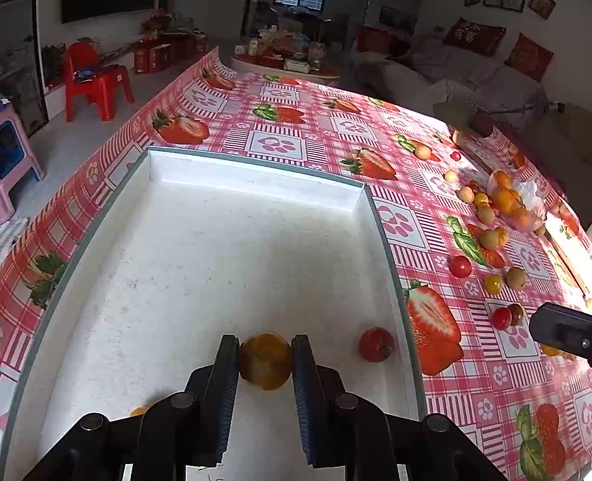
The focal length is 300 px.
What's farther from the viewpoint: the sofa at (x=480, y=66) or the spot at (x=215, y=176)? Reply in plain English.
I'd go with the sofa at (x=480, y=66).
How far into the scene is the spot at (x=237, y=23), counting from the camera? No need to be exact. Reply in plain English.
3882 mm or so.
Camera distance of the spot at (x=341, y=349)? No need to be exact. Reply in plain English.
182 mm from the camera.
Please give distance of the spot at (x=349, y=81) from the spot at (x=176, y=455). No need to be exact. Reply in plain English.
Estimated: 3596 mm.
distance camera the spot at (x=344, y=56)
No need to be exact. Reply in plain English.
The spot at (x=344, y=56) sits about 3715 mm away.
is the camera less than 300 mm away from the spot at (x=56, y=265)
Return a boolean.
true
